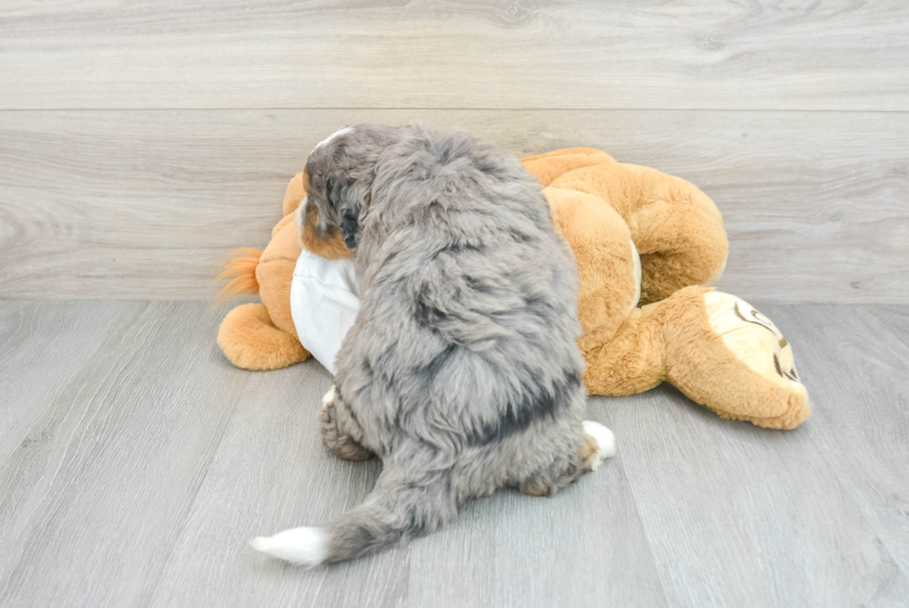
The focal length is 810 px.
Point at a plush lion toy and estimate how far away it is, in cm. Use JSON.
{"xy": [617, 296], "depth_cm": 63.2}
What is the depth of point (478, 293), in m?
0.495
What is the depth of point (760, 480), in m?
0.571
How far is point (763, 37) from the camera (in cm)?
69.5
